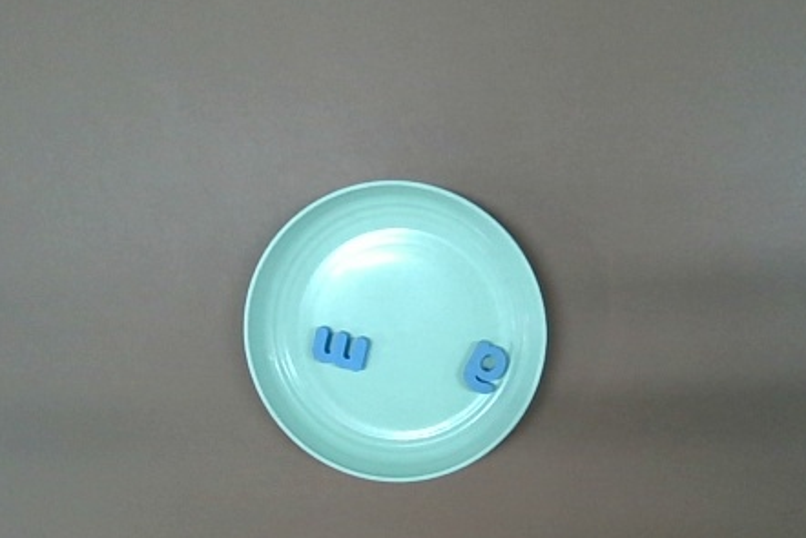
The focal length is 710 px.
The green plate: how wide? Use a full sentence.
The real-world width of the green plate is close to 19.8 cm.
